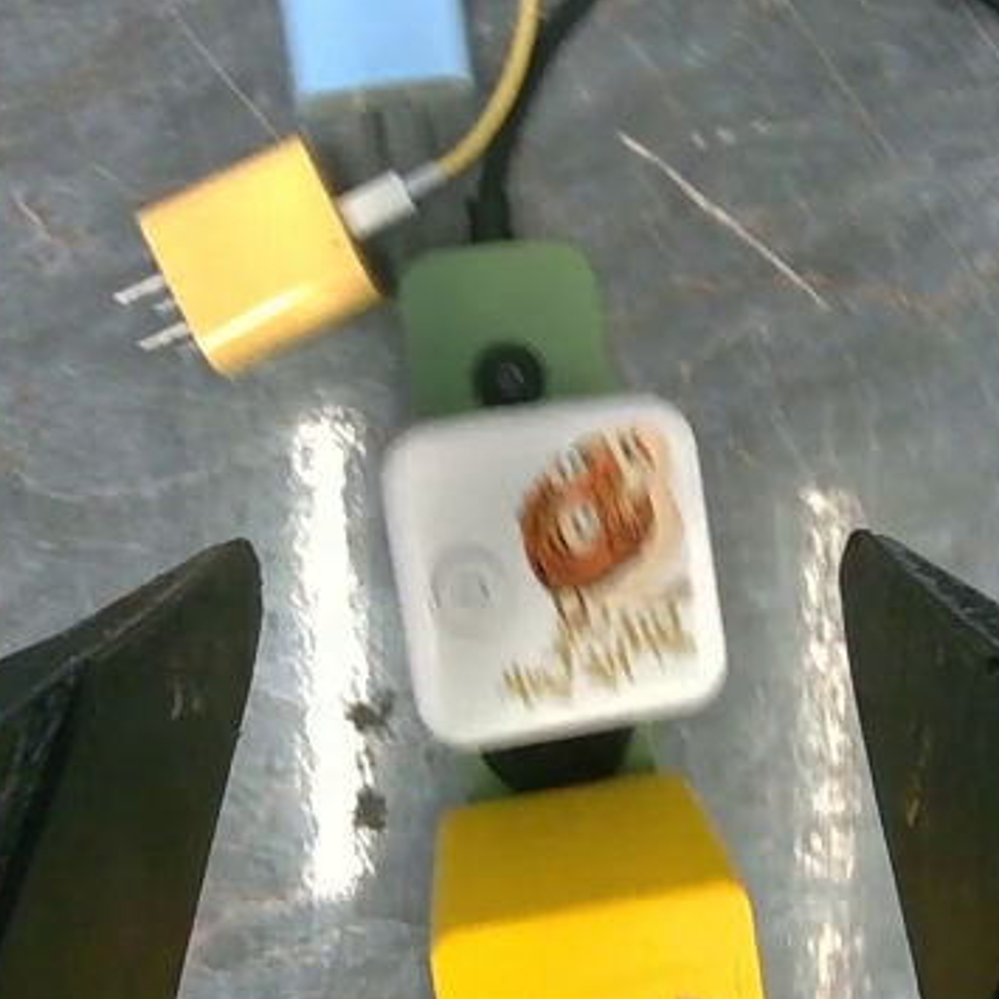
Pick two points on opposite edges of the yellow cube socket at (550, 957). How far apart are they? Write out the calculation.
Actual span ~ 5.8 cm
Edge pixels: (433, 973), (756, 931)
Span in the image = sqrt((756 - 433)**2 + (973 - 931)**2) = 326 px
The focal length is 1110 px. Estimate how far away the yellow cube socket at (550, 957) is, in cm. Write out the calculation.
Distance from the camera = focal length * actual span / span in the image = 1110 * 5.8 / 326 = 19.7 cm
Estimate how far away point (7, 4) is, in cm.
27.2
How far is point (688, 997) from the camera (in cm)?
19.8
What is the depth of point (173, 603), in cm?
11.8
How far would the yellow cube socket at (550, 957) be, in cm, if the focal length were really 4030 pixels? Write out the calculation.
Distance from the camera = focal length * actual span / span in the image = 4030 * 5.8 / 326 = 71.7 cm
